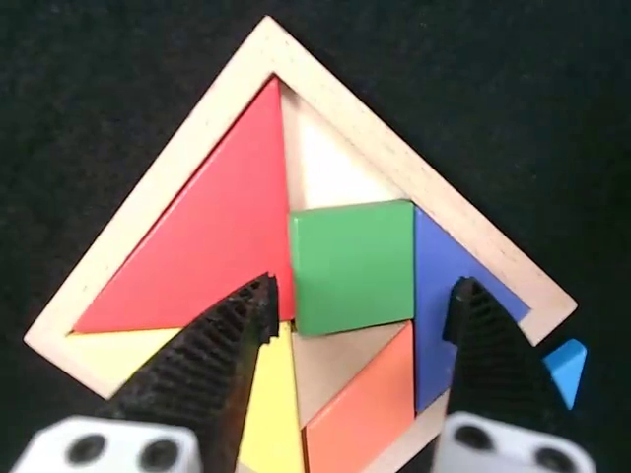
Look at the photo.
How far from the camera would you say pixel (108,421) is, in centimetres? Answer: 7.9cm
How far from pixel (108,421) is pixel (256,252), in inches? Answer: 2.6in
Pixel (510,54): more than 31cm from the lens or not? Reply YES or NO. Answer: NO
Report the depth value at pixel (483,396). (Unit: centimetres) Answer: 8.7cm
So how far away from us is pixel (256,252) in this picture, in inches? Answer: 5.3in
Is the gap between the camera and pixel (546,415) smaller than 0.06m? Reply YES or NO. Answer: NO
